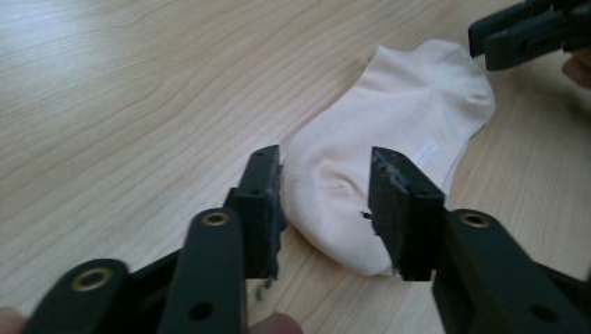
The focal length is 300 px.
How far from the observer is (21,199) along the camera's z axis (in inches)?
4.74

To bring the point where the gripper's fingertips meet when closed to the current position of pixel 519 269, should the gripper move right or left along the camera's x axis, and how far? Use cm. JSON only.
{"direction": "right", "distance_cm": 3.1}

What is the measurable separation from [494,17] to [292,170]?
18.6 cm

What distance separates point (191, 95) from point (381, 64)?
128 mm

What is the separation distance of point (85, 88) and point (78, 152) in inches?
1.51

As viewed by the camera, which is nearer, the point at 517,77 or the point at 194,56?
the point at 194,56

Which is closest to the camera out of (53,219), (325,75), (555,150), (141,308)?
(141,308)

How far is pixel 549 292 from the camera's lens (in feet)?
0.165

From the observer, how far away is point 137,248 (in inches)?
4.82

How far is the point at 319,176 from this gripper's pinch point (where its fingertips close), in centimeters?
3.7

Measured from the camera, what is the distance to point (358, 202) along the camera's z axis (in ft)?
0.472

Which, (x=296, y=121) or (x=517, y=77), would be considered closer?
(x=296, y=121)

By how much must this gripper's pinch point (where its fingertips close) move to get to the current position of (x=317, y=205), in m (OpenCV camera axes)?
(0.000, 0.015, 0.026)

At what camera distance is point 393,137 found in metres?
0.183

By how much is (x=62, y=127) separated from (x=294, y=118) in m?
0.115

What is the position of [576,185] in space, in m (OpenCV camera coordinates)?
(0.201, 0.013, 0.215)

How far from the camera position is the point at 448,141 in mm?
196

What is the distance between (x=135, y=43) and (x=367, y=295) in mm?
185

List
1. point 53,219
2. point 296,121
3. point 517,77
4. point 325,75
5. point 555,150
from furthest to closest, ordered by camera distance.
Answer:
point 517,77
point 555,150
point 325,75
point 296,121
point 53,219

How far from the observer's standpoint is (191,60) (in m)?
0.179

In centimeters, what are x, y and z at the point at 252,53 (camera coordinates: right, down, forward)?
(-2.8, -7.4, 19.5)

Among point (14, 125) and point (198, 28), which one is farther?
point (198, 28)

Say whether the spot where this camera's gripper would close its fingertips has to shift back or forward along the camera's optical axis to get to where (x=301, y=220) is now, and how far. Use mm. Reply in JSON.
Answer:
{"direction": "forward", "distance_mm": 28}

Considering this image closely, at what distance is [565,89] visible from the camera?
280 mm

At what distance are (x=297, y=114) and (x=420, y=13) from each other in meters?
0.190

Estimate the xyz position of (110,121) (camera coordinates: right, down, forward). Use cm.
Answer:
(-9.0, -2.2, 14.7)

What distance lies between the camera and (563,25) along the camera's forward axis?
0.597 ft
